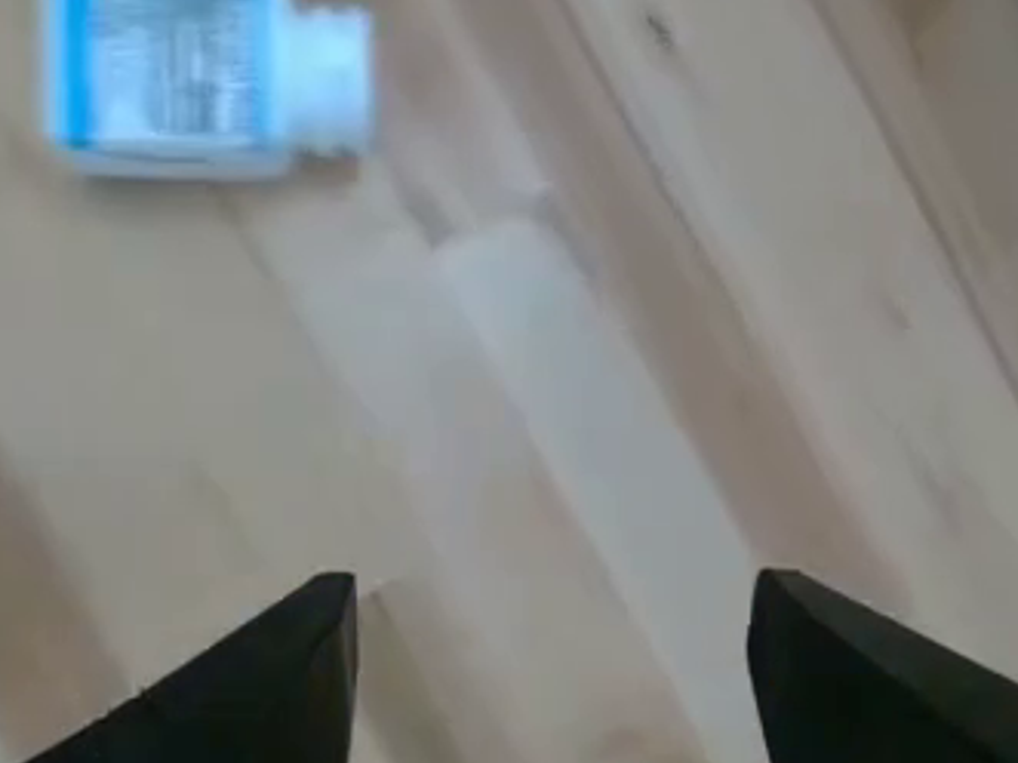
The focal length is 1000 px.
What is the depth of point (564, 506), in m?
0.312
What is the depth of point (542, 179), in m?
0.316
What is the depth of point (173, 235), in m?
0.295
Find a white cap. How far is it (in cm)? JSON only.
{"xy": [327, 99], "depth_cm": 26.8}
